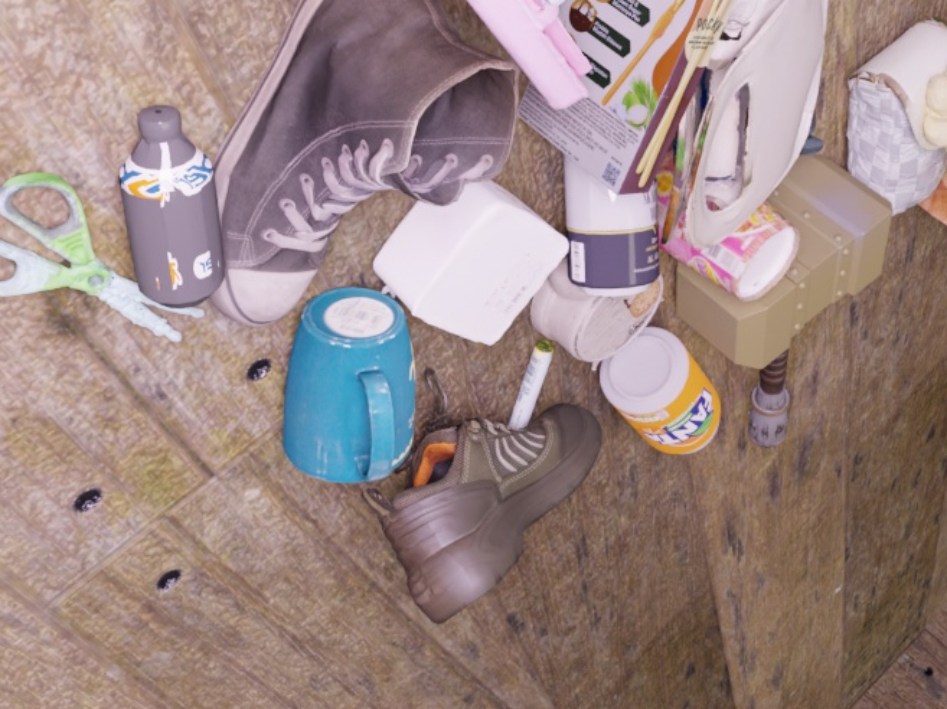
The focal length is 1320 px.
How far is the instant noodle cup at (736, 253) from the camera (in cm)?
103.7
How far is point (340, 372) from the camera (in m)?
0.789
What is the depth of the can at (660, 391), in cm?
117.0
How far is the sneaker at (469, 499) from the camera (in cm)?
99.3
